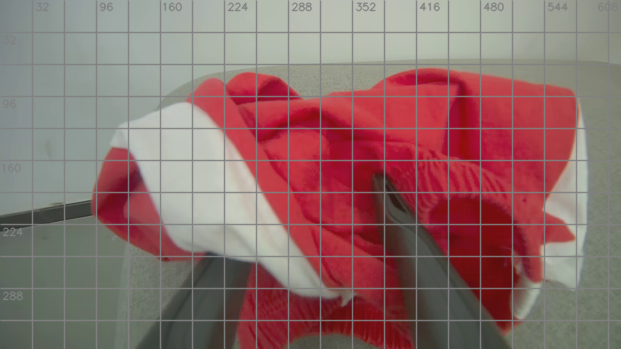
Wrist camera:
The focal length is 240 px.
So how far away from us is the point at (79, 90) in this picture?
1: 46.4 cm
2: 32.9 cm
2
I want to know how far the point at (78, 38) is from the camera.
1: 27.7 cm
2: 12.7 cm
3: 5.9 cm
1
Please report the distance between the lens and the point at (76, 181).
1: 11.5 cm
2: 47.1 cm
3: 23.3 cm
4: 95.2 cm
2
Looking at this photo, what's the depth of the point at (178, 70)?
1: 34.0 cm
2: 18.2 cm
1
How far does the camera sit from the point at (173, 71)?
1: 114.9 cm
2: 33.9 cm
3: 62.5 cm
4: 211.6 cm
2
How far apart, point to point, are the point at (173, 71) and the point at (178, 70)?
0.7 cm
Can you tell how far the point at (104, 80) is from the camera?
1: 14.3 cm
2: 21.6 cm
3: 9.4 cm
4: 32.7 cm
4
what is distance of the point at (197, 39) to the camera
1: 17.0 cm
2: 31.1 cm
2
